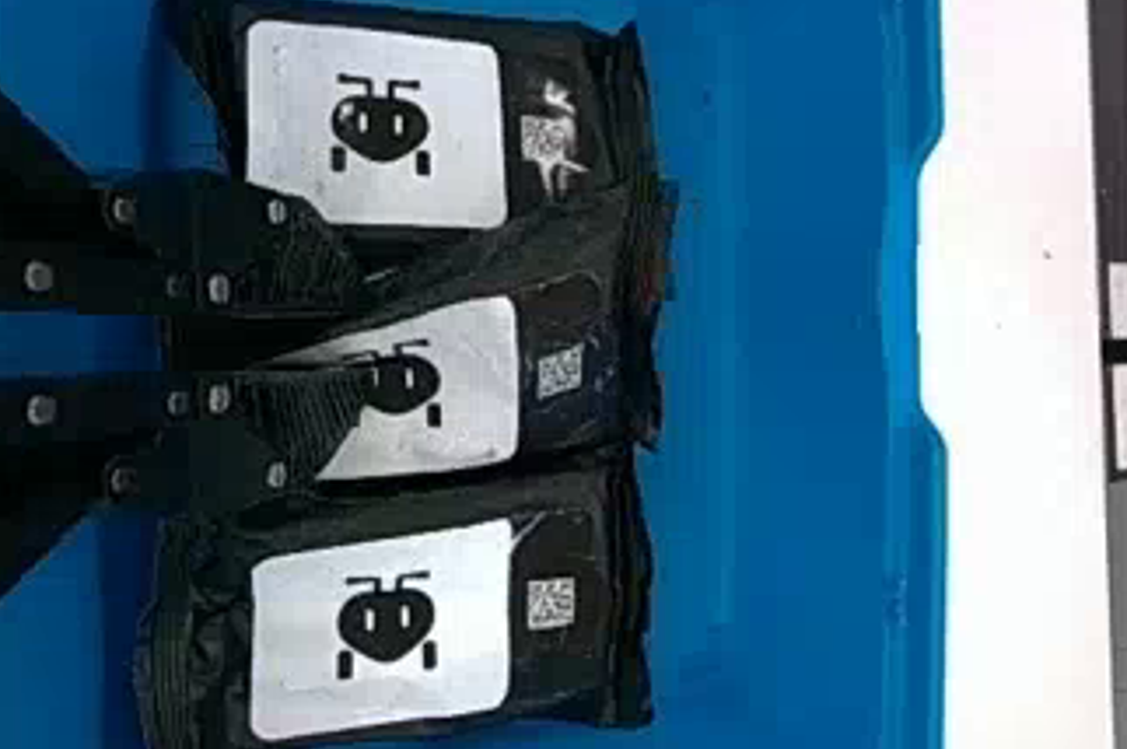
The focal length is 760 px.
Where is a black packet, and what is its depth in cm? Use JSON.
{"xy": [390, 614], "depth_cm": 19.5}
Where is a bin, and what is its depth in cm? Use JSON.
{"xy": [782, 12], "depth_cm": 25.8}
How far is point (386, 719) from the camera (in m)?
0.20
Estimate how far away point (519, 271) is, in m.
0.20
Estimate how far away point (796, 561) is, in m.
0.24
